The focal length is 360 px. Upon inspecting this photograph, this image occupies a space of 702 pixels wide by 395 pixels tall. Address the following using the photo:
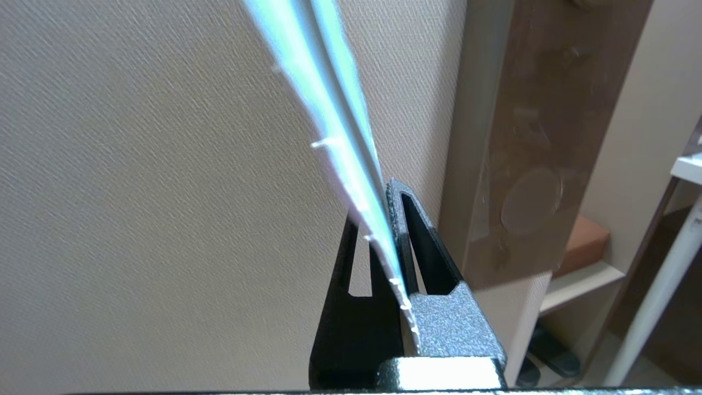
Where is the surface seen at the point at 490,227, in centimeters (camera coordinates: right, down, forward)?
(6.4, 1.0, 16.4)

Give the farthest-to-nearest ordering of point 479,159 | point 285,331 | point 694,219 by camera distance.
point 694,219 → point 285,331 → point 479,159

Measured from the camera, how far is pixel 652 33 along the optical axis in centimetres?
66.1

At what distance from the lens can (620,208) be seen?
786mm

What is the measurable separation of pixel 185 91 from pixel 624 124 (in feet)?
2.96

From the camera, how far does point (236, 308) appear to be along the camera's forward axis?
0.498ft

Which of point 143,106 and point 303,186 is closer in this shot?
point 143,106

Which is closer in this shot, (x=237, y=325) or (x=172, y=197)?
(x=172, y=197)

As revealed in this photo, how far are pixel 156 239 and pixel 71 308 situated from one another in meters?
0.04

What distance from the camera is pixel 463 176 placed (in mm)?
153

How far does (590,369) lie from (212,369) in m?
1.21

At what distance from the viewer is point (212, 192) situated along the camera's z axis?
12.6 cm

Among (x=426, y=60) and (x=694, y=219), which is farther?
(x=694, y=219)

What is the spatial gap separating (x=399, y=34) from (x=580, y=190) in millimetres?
119

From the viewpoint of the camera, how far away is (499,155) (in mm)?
146

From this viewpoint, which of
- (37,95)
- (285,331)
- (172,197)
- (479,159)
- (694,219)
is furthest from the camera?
(694,219)

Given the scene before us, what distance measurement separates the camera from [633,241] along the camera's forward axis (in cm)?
77.9

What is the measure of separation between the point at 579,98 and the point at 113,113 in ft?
0.56

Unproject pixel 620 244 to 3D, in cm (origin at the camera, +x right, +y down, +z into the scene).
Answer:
(61.4, 9.0, 80.3)

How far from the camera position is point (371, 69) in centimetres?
12.8

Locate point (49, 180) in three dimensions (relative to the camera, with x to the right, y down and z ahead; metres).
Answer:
(-0.091, -0.008, 0.106)

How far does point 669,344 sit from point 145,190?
1523mm

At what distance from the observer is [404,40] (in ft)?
0.42
